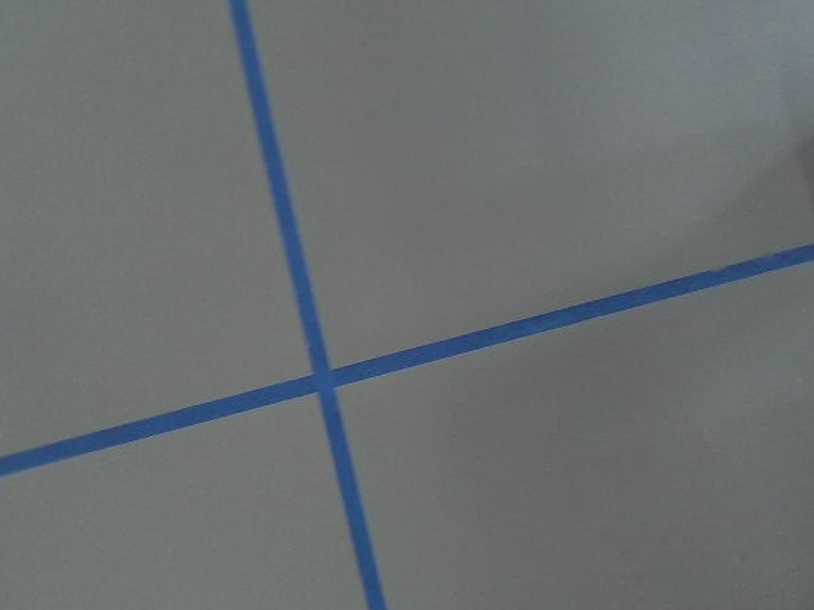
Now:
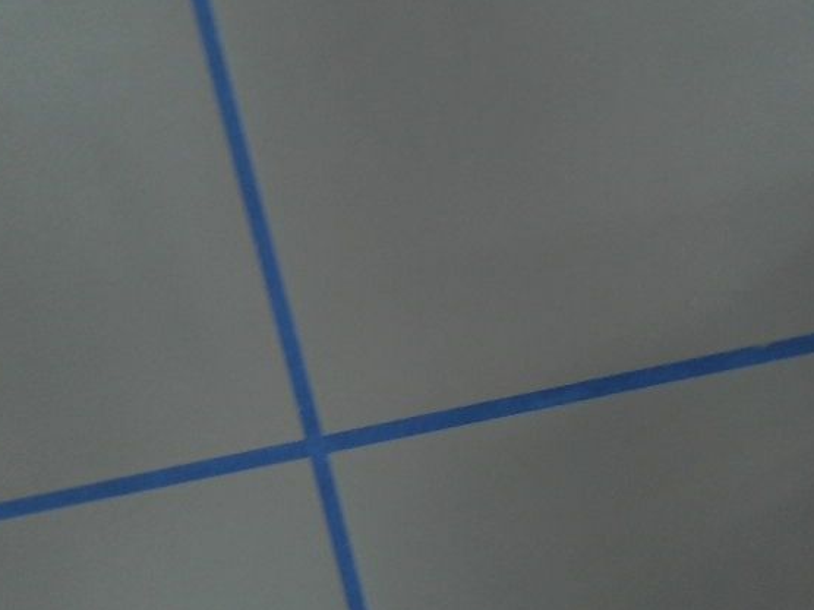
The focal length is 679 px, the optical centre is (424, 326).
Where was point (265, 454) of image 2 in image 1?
[272, 391]
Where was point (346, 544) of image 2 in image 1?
[355, 475]
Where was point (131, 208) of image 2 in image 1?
[130, 154]
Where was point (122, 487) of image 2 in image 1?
[120, 434]
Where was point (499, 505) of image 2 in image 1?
[500, 426]
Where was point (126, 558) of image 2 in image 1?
[125, 507]
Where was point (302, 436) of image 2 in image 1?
[310, 372]
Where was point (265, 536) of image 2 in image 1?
[274, 473]
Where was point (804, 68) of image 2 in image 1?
[737, 36]
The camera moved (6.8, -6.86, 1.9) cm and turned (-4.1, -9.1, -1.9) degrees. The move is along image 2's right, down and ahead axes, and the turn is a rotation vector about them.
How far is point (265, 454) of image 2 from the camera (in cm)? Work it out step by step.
In image 1: (272, 391)
Lens distortion: small
With the camera's turn undone = (272, 391) rotated by (4.1, 9.1, 1.9) degrees = (381, 338)
Disparity in x = 381 - 265 = 116 px
Pixels from centre = 381 - 424 = -43 px
Depth = (focal length * move right - pixels from centre * move ahead) / disparity = (679 * 6.8 - (-43) * 1.9) / 116 = (4617.2 - (-81.7)) / 116 = 4698.9 / 116 = 40.5 cm
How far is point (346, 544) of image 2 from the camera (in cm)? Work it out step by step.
In image 1: (355, 475)
Lens distortion: small
With the camera's turn undone = (355, 475) rotated by (4.1, 9.1, 1.9) degrees = (459, 424)
Disparity in y = 424 - 544 = -120 px
Pixels from centre = 424 - 326 = 98 px
Depth = (focal length * move down - pixels from centre * move ahead) / disparity = (679 * (-6.86) - 98 * 1.9) / (-120) = (-4657.94 - 186.2) / (-120) = -4844.14 / (-120) = 40.4 cm
